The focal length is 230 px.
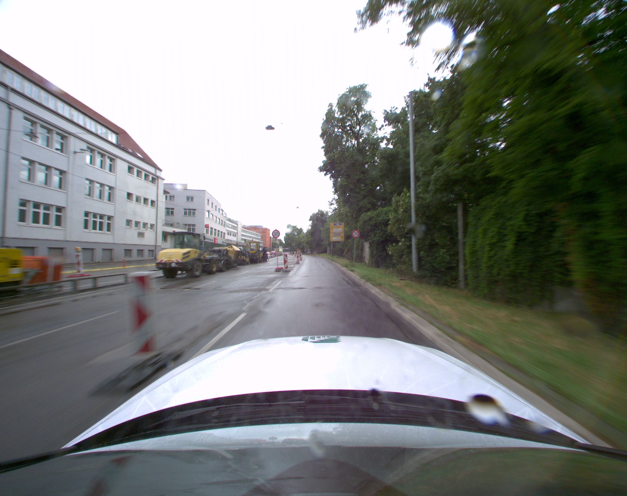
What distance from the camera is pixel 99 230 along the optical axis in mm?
28505

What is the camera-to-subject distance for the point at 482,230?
30.8 feet

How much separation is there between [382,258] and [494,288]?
883cm

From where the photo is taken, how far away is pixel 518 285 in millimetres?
8347

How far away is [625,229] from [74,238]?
3869cm

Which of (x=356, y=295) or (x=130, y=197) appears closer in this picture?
(x=356, y=295)

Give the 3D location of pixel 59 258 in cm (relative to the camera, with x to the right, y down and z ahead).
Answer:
(-1003, 47, 911)

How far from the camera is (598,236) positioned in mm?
4933

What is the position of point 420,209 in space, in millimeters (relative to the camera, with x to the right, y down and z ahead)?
(5542, -1977, 12654)

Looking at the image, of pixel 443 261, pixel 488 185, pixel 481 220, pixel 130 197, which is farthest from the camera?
pixel 130 197

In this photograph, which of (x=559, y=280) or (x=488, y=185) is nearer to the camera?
(x=559, y=280)

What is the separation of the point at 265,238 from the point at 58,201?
24095 mm

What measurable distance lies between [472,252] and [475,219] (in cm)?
152

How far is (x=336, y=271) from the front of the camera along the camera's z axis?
51.0 ft

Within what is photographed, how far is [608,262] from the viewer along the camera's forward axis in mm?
4953

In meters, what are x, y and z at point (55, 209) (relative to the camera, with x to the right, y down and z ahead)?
(-26.46, -3.72, 23.68)

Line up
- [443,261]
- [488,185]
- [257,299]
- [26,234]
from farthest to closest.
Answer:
[26,234] > [443,261] > [488,185] > [257,299]

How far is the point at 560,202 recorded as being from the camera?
6.00 meters

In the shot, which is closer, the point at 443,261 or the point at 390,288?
the point at 390,288

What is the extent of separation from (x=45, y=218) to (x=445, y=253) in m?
37.4

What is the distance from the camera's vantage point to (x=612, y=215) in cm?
527

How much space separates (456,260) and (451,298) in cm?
619

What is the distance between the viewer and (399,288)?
27.5ft
